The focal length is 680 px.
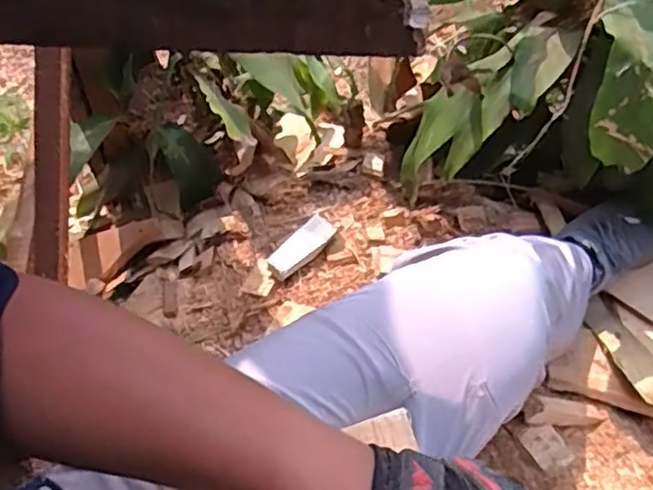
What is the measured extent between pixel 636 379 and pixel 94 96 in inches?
32.90

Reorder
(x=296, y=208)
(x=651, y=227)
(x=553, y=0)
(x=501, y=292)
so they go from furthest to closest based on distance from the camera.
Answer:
(x=296, y=208)
(x=651, y=227)
(x=553, y=0)
(x=501, y=292)

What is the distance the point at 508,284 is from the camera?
53.5 centimetres

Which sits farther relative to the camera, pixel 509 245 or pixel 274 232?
pixel 274 232

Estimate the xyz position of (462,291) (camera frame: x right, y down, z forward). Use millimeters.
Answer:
(105, 36, 533)

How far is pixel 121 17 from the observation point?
0.219 m

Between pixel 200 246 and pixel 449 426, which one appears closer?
pixel 449 426

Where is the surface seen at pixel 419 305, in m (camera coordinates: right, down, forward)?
(0.071, 0.046, 0.521)

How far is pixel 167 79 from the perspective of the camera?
3.334ft

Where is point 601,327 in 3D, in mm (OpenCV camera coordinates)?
(379, 113, 951)

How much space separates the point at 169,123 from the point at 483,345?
67.8 centimetres

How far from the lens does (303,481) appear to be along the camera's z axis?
1.002 feet

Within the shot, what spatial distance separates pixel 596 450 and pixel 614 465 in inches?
1.05

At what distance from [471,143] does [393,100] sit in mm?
286

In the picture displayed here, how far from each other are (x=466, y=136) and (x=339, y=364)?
514 mm

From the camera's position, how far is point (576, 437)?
2.853 ft

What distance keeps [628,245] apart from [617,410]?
8.81 inches

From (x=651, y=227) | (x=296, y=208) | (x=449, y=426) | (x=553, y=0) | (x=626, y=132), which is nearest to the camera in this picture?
(x=449, y=426)

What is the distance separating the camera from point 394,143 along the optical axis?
3.580 ft

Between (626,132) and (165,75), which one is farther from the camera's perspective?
(165,75)

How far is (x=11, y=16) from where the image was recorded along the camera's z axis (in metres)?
0.219

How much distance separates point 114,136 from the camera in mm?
1126

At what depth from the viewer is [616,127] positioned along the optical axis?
28.22 inches
